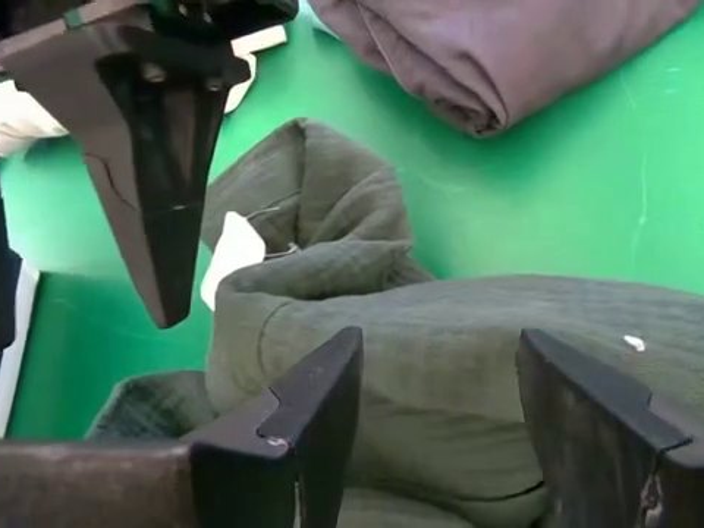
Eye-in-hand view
The scene depth at the spot at (100, 52) is 4 inches.
Between the spot at (660, 27) and the spot at (63, 336), the greater distance from the camera belongs to the spot at (63, 336).
As the crow flies, the spot at (100, 52) to the spot at (533, 167) is 9 inches.
Between the spot at (63, 336) and the spot at (324, 323), the distance is 12 inches.
